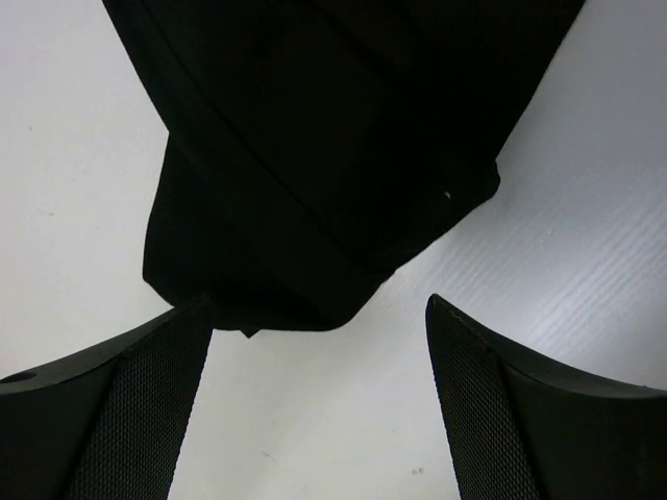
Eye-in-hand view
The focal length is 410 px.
Does the ray from the fingers go within 1.1 cm of the black cloth located at [339, 127]? Answer: No.
If the gripper moves 3 cm in the direction it points, is it still short of the black cloth located at [339, 127], or not? Answer: Yes.
